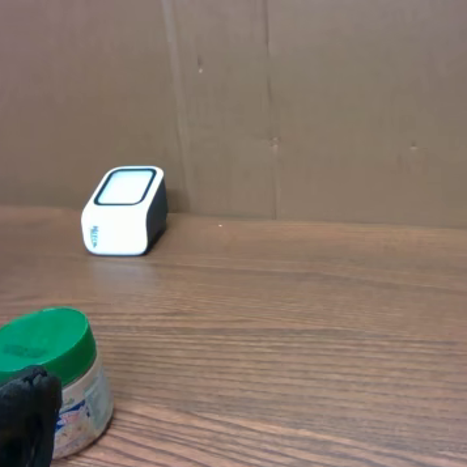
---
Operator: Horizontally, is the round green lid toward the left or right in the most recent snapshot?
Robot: left
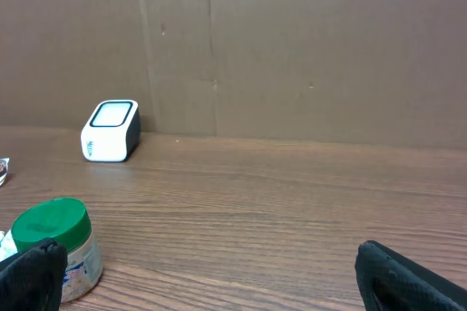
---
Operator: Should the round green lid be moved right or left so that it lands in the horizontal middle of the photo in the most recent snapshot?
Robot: right
